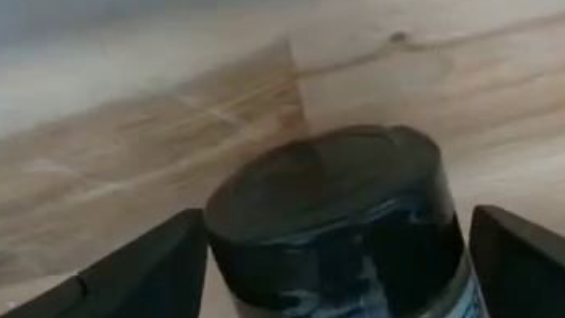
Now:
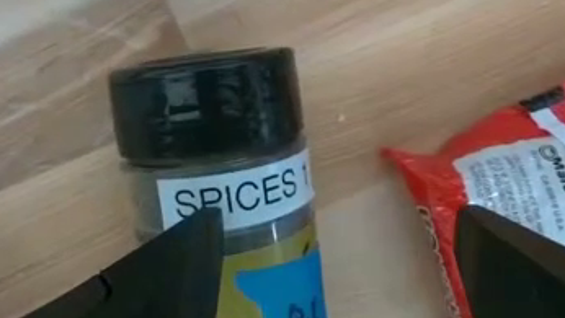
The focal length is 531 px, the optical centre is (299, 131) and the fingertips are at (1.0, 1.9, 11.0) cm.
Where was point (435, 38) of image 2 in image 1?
out of view
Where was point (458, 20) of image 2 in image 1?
out of view
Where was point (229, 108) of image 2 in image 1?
[369, 285]
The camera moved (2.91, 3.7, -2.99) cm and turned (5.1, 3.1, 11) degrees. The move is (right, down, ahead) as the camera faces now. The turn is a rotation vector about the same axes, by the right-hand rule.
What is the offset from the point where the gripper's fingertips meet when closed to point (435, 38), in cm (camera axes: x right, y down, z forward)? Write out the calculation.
Match in image 1: out of view, so can't triangulate
Estimated depth: about 16.2 cm
Right of the camera = (x - centre x) * depth / focal length = (435 - 299) * 16.2 / 531 = 4.1 cm
Down from the camera = (y - centre y) * depth / focal length = (38 - 131) * 16.2 / 531 = -2.8 cm
From the fingertips = (right, down, depth) - fingertips = (4.1, -2.8, 16.2) - (1.0, 1.9, 11.0) = (3.1, -4.7, 5.2) cm
Between the fingers? no
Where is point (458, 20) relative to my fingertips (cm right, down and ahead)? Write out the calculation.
Match in image 1: out of view, so can't triangulate
Estimated depth: about 16.3 cm
Right of the camera = (x - centre x) * depth / focal length = (458 - 299) * 16.3 / 531 = 4.9 cm
Down from the camera = (y - centre y) * depth / focal length = (20 - 131) * 16.3 / 531 = -3.4 cm
From the fingertips = (right, down, depth) - fingertips = (4.9, -3.4, 16.3) - (1.0, 1.9, 11.0) = (3.9, -5.3, 5.3) cm
Between the fingers? no
